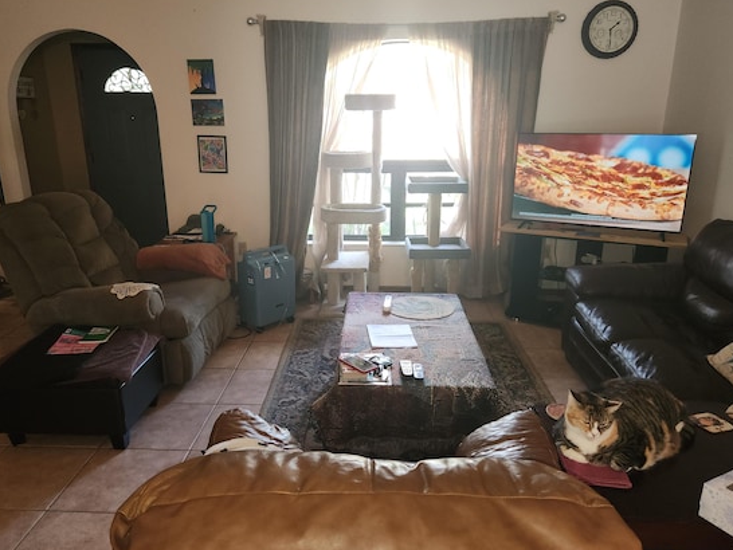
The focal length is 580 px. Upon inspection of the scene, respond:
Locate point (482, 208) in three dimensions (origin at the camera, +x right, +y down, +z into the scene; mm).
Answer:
(901, -516, 4541)

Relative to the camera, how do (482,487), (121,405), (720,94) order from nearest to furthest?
(482,487)
(121,405)
(720,94)

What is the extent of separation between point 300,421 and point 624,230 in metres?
2.51

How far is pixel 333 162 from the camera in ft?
14.1

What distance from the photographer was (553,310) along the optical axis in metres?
4.21

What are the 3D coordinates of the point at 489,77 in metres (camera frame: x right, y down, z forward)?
(0.90, -1.45, 4.29)

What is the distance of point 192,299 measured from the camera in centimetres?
340

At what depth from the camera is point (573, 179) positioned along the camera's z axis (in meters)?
4.02

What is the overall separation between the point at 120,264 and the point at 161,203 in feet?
7.02

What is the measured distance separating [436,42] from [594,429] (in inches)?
134

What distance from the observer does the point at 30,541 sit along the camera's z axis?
209 centimetres

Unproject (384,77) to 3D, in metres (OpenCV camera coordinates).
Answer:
(0.14, -1.54, 4.51)

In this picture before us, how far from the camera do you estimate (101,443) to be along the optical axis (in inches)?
108

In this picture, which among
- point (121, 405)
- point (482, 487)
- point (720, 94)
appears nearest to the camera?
point (482, 487)

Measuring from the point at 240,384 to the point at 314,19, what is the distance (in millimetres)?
2705

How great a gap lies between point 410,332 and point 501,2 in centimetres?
267

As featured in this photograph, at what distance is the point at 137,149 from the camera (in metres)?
5.52

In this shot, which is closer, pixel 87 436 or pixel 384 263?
pixel 87 436

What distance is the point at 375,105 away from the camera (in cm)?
411

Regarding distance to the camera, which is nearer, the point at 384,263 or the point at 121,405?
the point at 121,405

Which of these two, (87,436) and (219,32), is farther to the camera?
(219,32)

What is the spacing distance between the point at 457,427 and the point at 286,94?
2.91 meters

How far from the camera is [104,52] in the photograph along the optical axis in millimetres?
5316
